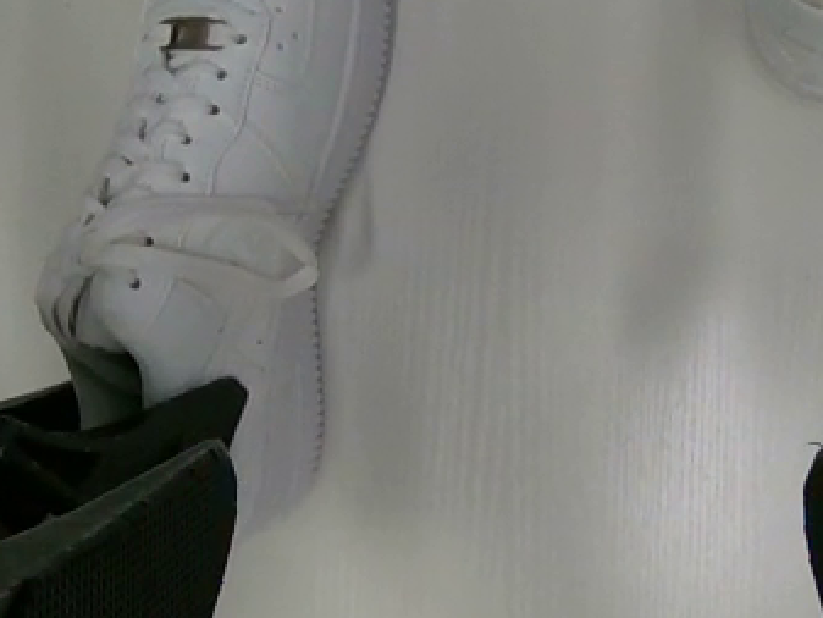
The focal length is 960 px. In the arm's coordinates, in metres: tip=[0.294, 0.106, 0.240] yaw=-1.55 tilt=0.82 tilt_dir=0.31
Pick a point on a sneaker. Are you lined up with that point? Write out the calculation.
Sneaker: at (179, 282)
Where the gripper would land if lowered straight down: (693, 336)
Error right in the image ≈ -0.159 m
Error up in the image ≈ 0.020 m
Image right, in the arm's axes = (cos(yaw), sin(yaw)) = (cos(-1.55), sin(-1.55)) = (0.021, -1.000)
Image up, in the arm's axes = (-sin(yaw), cos(yaw)) = (1.000, 0.021)
Move = error right × image right + error up × image up = -0.159 × (0.021, -1.000) + 0.020 × (1.000, 0.021) = (0.017, 0.159) m
Goal = tip + move = (0.294, 0.106) + (0.017, 0.159) = (0.311, 0.265) m
Length of the move = √(0.017² + 0.159²) = 0.160 m
Lined up (within 0.02 m)? 0.160 ≥ 0.02, so no
